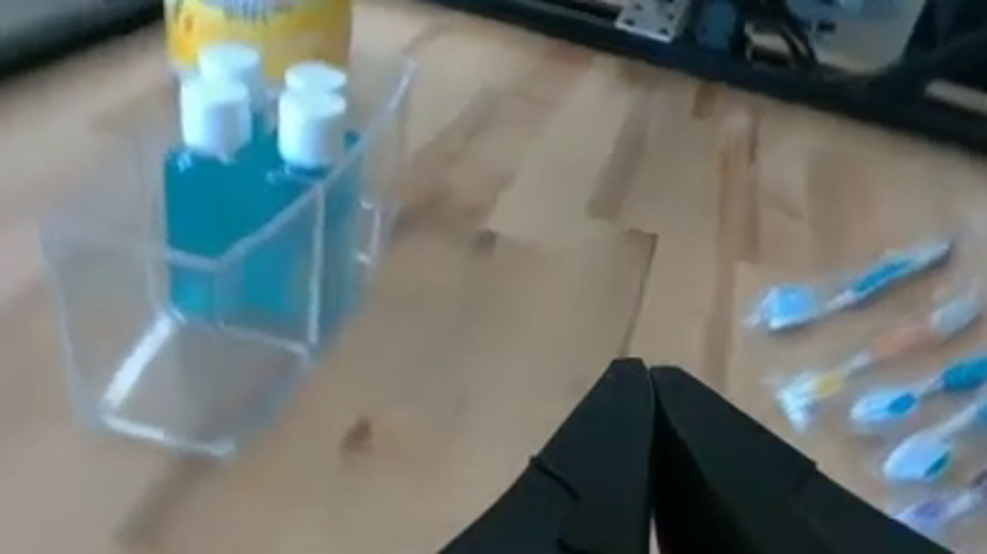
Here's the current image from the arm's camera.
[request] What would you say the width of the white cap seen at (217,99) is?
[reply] About 22 mm
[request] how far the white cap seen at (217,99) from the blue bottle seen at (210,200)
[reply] About 34 mm
